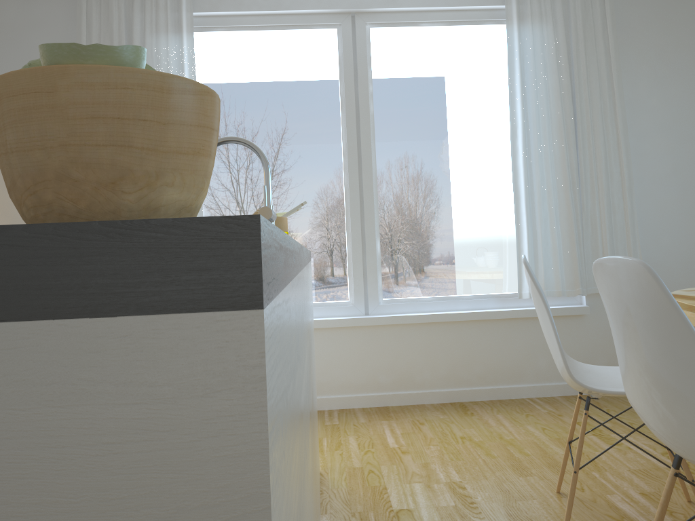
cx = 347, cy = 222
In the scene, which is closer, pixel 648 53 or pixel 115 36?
pixel 115 36

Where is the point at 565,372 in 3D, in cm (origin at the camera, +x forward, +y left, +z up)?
(190, -69, -48)

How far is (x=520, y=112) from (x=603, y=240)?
94 cm

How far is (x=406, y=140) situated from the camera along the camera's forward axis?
12.6 feet

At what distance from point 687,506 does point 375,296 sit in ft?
6.55

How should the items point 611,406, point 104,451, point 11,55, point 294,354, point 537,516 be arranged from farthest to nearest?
point 11,55
point 611,406
point 537,516
point 294,354
point 104,451

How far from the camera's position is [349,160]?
3.77 meters

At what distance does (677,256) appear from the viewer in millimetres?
3788

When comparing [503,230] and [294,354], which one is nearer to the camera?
[294,354]

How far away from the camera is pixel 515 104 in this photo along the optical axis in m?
3.75

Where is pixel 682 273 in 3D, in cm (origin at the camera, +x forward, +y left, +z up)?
(378, -211, -32)

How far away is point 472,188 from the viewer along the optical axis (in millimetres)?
3839

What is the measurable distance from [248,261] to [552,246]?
11.9ft

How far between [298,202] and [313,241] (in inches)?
10.4

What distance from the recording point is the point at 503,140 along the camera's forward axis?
3867mm

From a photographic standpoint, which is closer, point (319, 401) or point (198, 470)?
point (198, 470)

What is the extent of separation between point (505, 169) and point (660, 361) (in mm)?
2712

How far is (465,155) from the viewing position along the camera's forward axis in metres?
3.85

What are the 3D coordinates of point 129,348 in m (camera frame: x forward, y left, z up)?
(0.25, 0.09, -0.05)

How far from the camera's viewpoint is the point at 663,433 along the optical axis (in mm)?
1333

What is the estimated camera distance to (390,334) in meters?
3.67

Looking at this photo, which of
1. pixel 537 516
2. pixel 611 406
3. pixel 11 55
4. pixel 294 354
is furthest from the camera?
pixel 11 55

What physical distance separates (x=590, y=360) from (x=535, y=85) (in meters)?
1.73
